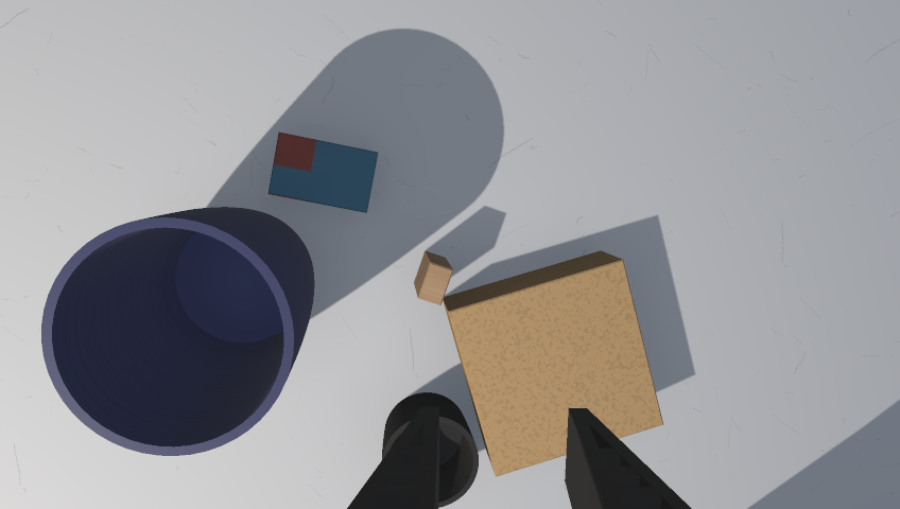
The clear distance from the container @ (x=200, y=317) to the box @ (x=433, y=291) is 0.06 m.
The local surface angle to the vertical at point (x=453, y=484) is 1 deg.
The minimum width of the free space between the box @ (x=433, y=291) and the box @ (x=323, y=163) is 0.04 m.
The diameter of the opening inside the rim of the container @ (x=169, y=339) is 0.09 m.
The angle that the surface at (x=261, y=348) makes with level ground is 85 deg.
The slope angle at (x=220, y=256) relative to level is 0 deg.
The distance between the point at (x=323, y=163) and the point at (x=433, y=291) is 0.10 m.
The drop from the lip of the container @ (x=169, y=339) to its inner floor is 0.14 m.
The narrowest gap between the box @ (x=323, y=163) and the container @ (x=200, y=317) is 0.01 m.
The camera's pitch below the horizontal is 81 deg.
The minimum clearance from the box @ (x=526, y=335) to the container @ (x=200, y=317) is 0.07 m.
